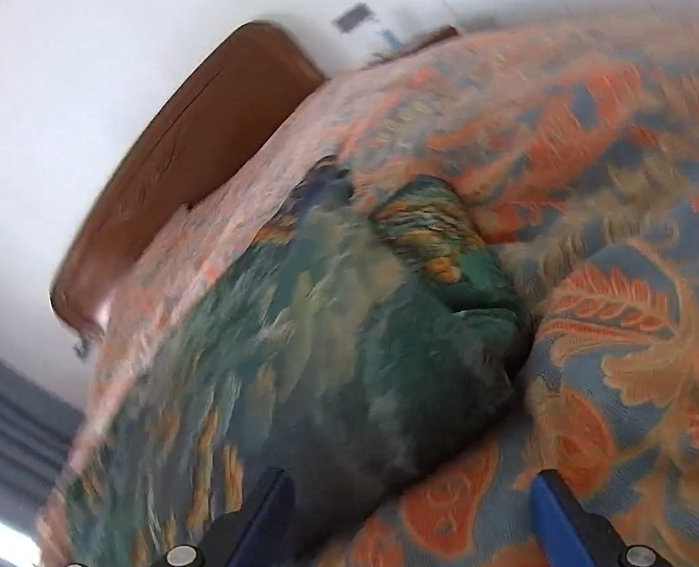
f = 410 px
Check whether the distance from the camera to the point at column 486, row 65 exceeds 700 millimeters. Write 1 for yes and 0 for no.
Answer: 0
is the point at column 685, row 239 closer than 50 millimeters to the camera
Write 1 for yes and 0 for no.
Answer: 0
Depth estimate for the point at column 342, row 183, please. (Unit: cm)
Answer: It's about 28 centimeters away.
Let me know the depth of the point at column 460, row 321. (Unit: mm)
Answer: 138 millimeters or so.
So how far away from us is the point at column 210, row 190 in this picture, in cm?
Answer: Estimated at 191 centimeters.
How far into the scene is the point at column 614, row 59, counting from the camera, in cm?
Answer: It's roughly 19 centimeters from the lens.
